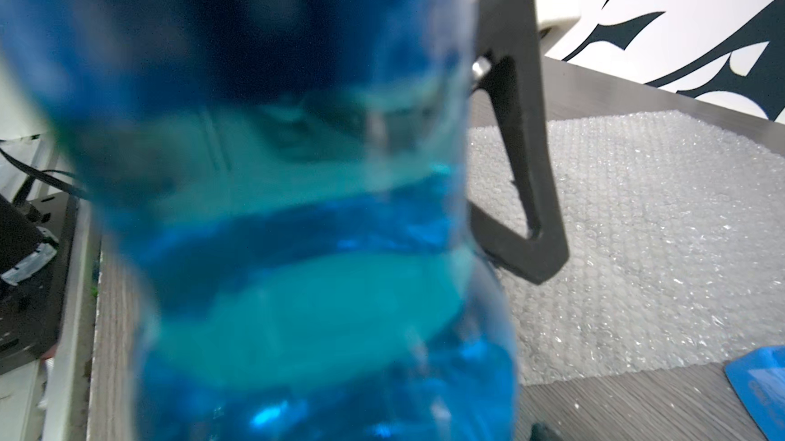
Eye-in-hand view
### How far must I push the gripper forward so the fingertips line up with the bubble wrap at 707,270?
0.129 meters

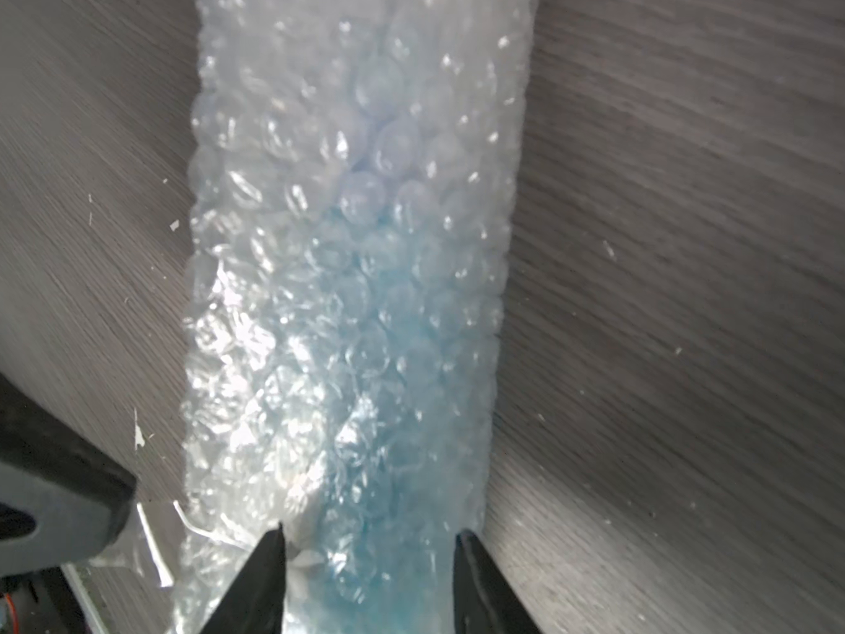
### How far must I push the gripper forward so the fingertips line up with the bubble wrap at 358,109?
0.030 meters

